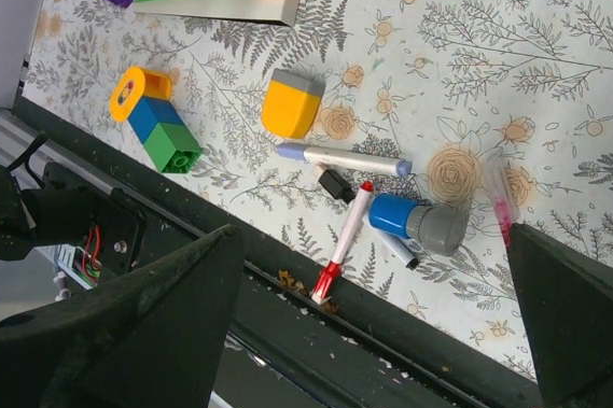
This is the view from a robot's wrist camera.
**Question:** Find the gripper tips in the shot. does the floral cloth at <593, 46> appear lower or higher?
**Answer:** In the shot, the floral cloth at <593, 46> appears higher than the gripper tips.

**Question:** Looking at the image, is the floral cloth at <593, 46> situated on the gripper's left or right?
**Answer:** Right, as far as I can tell.

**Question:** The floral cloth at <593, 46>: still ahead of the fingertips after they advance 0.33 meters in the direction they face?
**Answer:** no

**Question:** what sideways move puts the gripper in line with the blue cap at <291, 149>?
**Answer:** Probably 7.2 centimeters left.

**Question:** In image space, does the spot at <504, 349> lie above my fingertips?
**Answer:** No.

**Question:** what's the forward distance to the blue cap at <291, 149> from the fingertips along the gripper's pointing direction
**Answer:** Approximately 18.9 centimeters.

